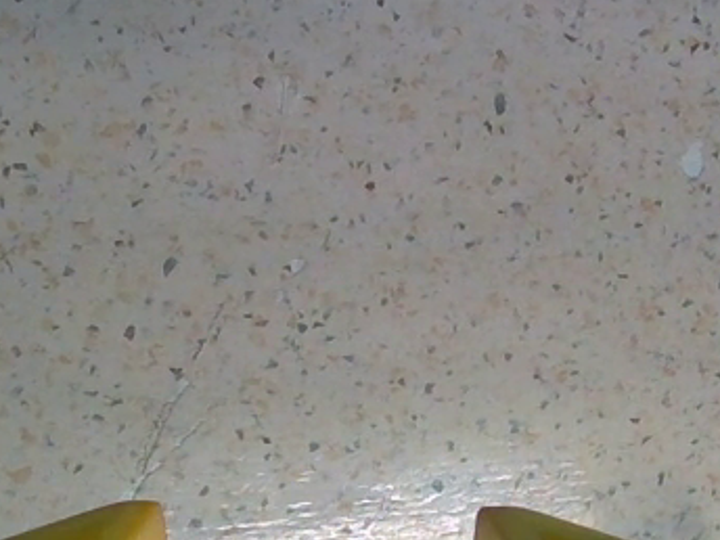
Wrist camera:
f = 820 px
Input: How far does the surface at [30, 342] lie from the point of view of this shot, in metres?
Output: The surface at [30, 342] sits about 0.188 m away.
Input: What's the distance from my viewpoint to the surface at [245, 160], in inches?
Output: 7.7 in, roughly.
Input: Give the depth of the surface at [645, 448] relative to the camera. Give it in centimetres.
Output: It's roughly 24.8 cm from the lens.
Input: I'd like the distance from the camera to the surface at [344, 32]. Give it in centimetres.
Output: The camera is 19.9 cm from the surface at [344, 32].
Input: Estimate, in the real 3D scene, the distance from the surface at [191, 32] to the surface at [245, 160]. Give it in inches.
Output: Looks like 1.3 in.
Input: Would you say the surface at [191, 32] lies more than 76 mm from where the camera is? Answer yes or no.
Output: Yes
